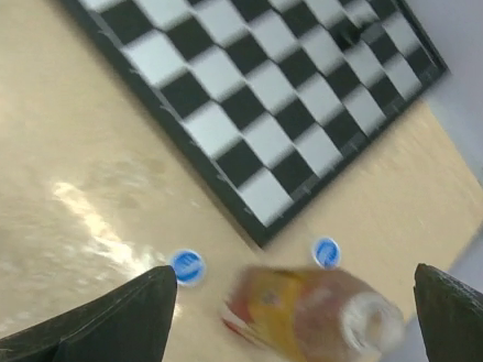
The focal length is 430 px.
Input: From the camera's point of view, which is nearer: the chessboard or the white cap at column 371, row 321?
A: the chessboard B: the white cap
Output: B
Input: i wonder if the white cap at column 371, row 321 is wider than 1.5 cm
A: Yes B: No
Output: A
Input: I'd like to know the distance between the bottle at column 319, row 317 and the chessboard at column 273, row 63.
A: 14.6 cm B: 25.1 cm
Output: B
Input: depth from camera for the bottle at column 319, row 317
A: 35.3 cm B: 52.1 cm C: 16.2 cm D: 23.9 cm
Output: D
